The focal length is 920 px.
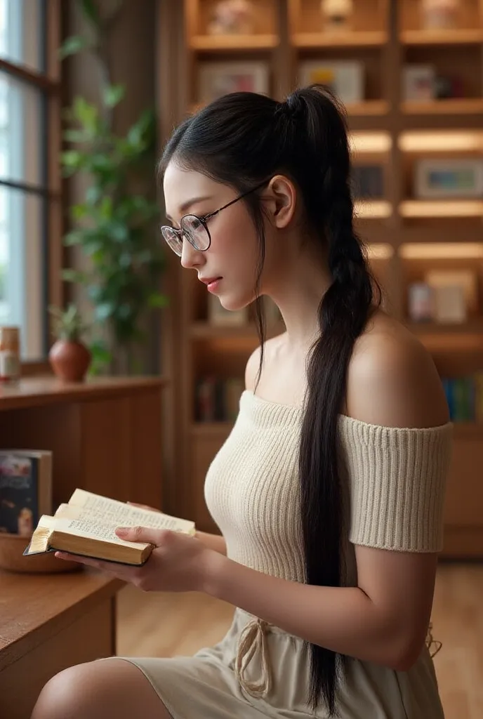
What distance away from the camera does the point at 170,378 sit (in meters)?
4.71

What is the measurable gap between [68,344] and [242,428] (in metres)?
1.51

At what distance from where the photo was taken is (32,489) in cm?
200

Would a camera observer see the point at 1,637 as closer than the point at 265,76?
Yes

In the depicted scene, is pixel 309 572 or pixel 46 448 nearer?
pixel 309 572

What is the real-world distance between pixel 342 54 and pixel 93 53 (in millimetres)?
1306

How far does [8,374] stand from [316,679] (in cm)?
140

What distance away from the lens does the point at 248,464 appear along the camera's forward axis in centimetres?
137

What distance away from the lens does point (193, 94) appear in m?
4.71

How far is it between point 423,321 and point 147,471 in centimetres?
235

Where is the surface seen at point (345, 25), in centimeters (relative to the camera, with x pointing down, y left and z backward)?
(-170, -53, -469)

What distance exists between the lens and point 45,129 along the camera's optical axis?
456 centimetres

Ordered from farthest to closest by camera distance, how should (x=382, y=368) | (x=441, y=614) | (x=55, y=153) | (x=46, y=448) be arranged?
(x=55, y=153) > (x=441, y=614) > (x=46, y=448) > (x=382, y=368)

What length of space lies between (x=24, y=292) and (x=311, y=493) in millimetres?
3404

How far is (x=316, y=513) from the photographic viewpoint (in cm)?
124

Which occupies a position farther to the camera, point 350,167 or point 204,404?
point 204,404

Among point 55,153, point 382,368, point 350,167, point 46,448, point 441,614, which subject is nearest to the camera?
point 382,368

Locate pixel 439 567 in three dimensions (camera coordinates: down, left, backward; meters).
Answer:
(1.01, -0.96, -4.46)

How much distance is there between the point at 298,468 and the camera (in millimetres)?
1294

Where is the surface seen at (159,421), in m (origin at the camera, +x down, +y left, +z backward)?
(0.19, 0.25, -2.76)

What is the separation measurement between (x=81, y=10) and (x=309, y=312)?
3.82m

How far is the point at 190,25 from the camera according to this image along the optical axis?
4.67 m

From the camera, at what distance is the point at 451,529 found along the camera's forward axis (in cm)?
457
